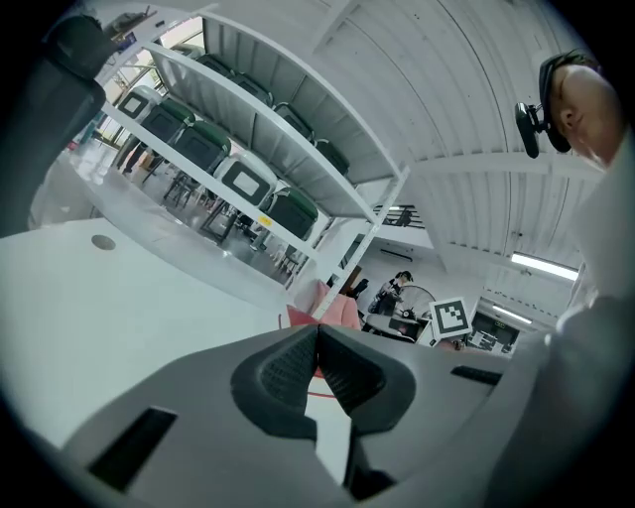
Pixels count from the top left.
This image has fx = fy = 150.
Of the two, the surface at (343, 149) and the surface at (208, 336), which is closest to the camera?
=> The surface at (208, 336)
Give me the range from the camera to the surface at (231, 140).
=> About 1033 millimetres
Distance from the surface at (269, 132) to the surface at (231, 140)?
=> About 598 millimetres
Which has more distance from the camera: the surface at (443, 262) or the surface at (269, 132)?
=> The surface at (443, 262)
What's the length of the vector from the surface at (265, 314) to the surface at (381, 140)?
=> About 2282 millimetres
